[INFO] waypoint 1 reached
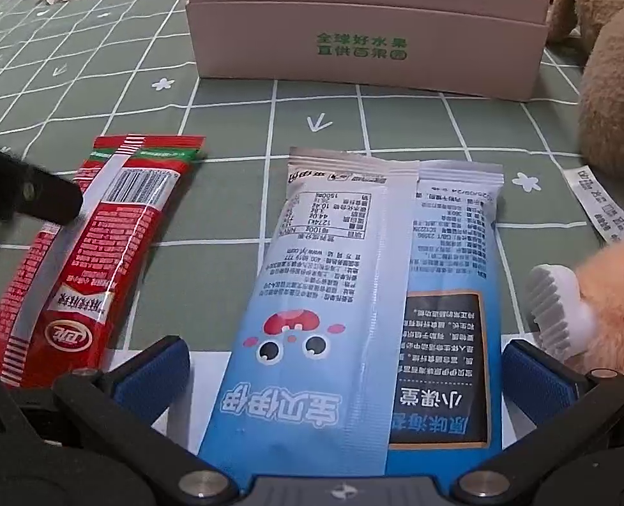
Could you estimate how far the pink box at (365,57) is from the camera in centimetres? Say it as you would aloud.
Twenty-five centimetres.
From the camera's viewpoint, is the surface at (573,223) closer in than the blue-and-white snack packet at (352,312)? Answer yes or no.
No.
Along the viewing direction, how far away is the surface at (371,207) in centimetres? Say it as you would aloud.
Seventeen centimetres.
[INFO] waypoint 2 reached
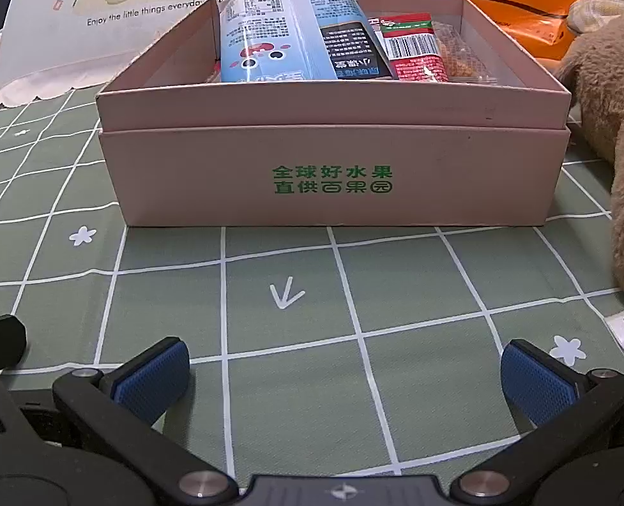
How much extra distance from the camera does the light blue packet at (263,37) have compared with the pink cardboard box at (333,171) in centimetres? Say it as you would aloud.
Four centimetres.
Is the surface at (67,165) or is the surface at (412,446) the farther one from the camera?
The surface at (67,165).
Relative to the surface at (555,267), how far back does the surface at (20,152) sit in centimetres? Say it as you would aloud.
Eleven centimetres.
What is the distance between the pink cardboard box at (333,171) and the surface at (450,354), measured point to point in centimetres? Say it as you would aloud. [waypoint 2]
Nine centimetres.
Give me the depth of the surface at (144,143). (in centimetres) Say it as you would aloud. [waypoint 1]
Twenty-two centimetres.
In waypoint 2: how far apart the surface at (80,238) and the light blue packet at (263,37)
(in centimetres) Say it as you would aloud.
Fourteen centimetres.
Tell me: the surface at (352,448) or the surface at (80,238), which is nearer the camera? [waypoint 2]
The surface at (352,448).
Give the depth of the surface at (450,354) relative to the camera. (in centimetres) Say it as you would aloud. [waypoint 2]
Sixteen centimetres.
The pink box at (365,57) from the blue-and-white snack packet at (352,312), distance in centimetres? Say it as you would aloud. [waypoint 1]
Seventeen centimetres.
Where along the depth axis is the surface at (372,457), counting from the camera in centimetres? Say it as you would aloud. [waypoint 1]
Eleven centimetres.
